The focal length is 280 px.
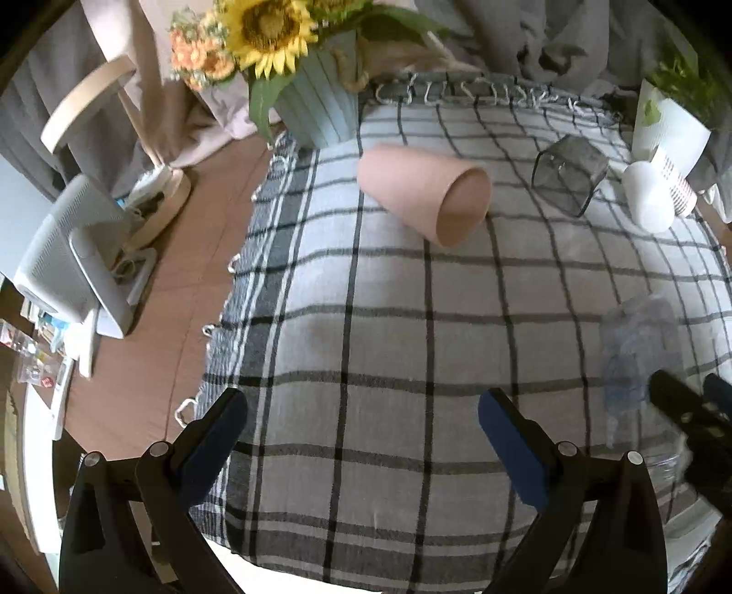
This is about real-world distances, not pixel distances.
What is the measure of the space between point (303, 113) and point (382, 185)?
18.4cm

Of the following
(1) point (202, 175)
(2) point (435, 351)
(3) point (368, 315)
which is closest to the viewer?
(2) point (435, 351)

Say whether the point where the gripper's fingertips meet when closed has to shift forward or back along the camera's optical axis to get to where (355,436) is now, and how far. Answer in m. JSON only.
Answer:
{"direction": "forward", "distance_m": 0.044}

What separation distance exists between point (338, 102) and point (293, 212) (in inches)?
6.34

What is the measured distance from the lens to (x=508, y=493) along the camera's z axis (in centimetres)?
13.6

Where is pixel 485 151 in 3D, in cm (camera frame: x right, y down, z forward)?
(15.0, -19.4, 27.9)

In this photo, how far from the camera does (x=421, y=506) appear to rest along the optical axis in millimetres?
145

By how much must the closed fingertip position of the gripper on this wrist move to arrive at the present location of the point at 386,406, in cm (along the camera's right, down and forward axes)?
(1.6, 3.0, 5.0)

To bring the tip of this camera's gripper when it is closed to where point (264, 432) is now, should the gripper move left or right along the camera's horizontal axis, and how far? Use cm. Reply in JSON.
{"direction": "left", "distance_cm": 7.3}

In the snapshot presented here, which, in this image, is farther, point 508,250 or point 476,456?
point 508,250

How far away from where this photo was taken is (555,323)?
0.585 feet

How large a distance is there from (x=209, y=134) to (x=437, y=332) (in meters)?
0.58

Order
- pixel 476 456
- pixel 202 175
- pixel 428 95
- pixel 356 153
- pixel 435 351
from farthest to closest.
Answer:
1. pixel 202 175
2. pixel 428 95
3. pixel 356 153
4. pixel 435 351
5. pixel 476 456

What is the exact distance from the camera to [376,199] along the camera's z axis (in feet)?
0.78

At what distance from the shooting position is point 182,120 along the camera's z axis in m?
0.40

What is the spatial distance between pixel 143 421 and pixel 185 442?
0.24 m

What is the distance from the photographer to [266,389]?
20.2cm

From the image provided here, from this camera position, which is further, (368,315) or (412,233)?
(412,233)

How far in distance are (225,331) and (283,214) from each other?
0.454 feet

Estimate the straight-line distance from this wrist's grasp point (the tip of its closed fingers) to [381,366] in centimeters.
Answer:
6.4

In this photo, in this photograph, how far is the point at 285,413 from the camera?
0.624 ft

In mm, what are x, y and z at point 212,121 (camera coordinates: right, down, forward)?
(-313, -393, 424)

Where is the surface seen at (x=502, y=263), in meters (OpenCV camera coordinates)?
(0.115, -0.039, 0.210)

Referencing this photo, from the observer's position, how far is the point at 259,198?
1.022 feet

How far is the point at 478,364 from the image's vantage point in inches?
7.08

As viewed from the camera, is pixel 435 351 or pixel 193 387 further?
pixel 193 387

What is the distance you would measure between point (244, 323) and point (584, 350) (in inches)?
11.10
